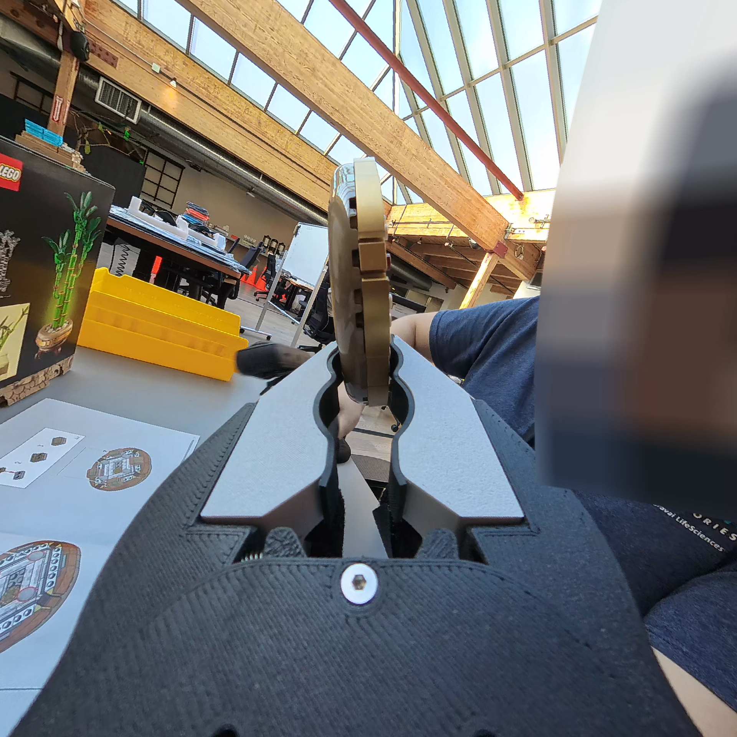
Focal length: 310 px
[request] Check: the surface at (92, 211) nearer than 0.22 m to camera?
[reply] No
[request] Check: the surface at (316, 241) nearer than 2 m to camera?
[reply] No
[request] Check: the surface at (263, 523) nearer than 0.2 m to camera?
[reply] Yes
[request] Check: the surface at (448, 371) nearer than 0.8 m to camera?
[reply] Yes
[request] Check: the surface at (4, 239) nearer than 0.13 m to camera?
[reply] No
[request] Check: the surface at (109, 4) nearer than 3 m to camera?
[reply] No
